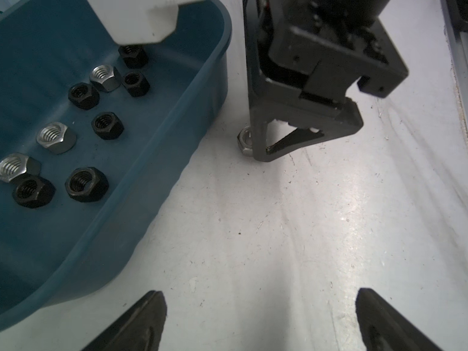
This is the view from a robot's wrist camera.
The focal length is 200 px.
finger alignment to the silver nut at column 56, row 137	0.164 m left, 0.042 m up
the silver nut at column 56, row 137 range from camera	0.170 m
L/R of the dark teal storage box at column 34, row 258 w.r.t. gripper	left
